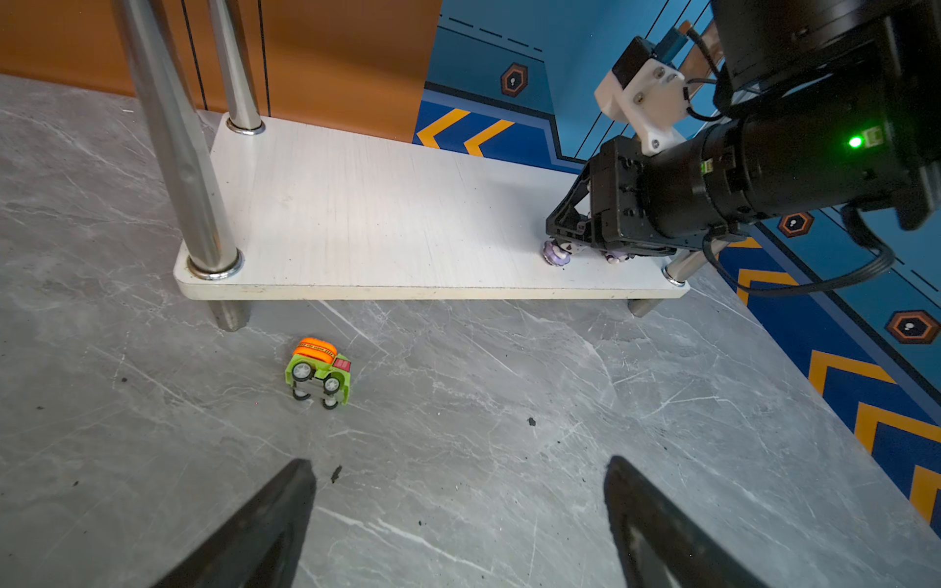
How far must I push the gripper forward so the fingertips line up with the green-and-orange toy car?
[A] 221 mm
[B] 130 mm
[B] 130 mm
How should I move, left or right, to get my gripper in line with the green-and-orange toy car?
[A] right
[B] left
[B] left
